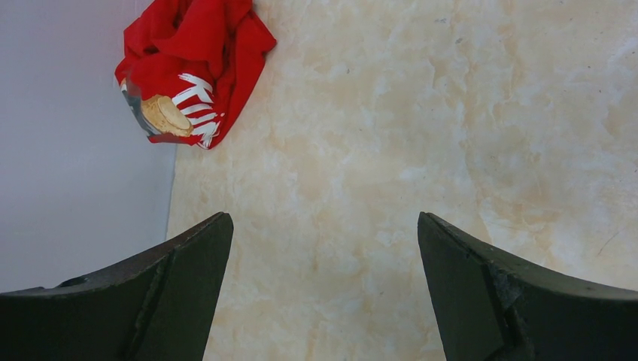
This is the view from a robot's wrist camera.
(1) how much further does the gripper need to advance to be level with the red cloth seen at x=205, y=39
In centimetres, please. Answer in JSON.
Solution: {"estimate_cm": 27.0}
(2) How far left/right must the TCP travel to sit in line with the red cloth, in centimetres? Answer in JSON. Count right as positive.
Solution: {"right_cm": -13.3}
